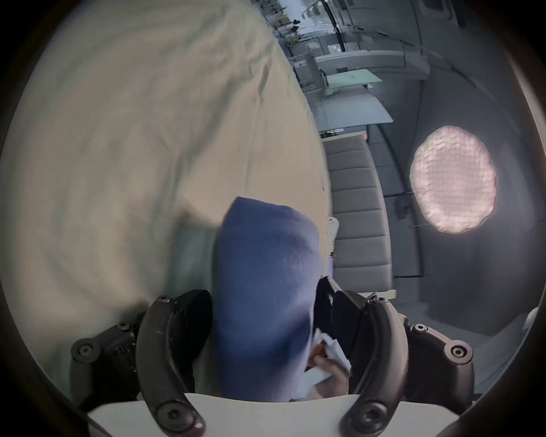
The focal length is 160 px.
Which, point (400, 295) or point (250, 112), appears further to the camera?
point (400, 295)

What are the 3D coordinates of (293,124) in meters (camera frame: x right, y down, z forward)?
(0.050, -0.239, 0.361)

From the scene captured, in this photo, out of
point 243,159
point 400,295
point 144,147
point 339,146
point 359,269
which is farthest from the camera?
point 400,295

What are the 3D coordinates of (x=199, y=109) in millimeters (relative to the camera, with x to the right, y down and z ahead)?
(-55, -82, 95)

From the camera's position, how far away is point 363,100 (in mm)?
2460

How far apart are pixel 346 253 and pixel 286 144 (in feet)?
2.485

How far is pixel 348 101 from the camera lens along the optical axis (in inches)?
102.12

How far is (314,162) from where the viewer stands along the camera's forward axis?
1.910 ft

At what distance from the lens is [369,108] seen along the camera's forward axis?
228.3 centimetres

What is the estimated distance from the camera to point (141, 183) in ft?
0.205

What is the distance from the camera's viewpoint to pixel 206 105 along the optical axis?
0.333ft

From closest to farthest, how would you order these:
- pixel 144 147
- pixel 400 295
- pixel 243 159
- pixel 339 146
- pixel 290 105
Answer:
pixel 144 147 → pixel 243 159 → pixel 290 105 → pixel 339 146 → pixel 400 295

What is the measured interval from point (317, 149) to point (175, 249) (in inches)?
32.54

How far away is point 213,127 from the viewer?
112mm

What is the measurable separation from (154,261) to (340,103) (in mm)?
3881

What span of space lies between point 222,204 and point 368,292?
0.915 m

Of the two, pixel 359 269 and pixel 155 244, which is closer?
pixel 155 244

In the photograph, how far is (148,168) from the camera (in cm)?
6.6

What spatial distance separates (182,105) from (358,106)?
3.641 metres

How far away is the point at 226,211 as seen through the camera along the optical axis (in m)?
0.125

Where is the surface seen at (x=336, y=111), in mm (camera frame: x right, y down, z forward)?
(1249, -2123, 2589)

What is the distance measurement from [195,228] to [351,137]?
1347 mm

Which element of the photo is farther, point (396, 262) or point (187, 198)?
point (396, 262)
